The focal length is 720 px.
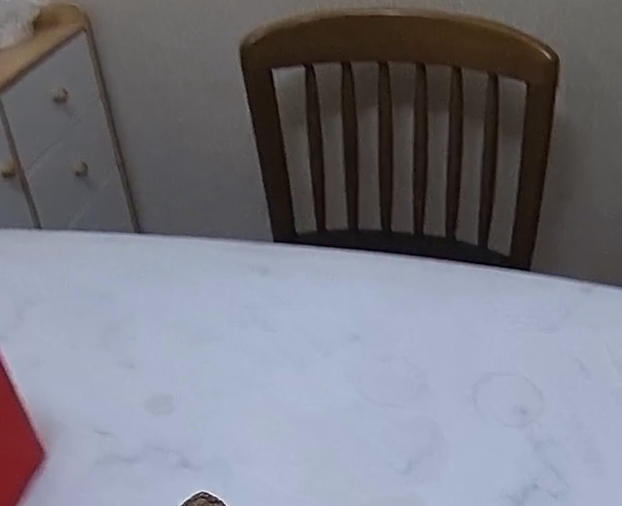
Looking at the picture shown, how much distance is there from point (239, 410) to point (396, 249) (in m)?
0.734

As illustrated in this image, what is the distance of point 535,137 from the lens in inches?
38.02

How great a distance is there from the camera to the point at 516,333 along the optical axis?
458 millimetres

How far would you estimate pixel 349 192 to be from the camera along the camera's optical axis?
1137 mm

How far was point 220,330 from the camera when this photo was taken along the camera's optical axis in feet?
1.566

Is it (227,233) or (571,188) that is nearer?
(571,188)

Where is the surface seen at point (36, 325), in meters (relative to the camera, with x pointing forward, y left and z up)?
(0.496, 0.199, -0.049)

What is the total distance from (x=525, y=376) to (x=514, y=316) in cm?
5.5

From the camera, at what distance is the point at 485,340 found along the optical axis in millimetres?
456

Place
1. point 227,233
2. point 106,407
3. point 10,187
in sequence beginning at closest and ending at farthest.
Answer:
point 106,407 → point 10,187 → point 227,233

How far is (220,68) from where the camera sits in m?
1.175

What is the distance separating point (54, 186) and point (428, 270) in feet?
2.420

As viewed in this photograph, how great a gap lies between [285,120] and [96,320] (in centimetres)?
67.3

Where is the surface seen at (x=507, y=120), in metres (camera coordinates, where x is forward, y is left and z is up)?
(1.034, -0.293, 0.201)

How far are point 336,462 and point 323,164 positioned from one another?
78.3 centimetres

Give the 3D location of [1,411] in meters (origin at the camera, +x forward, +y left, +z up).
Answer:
(0.346, 0.162, -0.080)

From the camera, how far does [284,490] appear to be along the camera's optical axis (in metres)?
0.367

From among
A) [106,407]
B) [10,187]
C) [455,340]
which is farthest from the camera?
[10,187]

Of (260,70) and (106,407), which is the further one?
(260,70)

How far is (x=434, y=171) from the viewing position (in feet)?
3.640

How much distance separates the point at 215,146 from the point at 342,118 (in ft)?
0.903

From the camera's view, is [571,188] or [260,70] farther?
[571,188]

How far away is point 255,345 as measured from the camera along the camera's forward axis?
1.518 ft
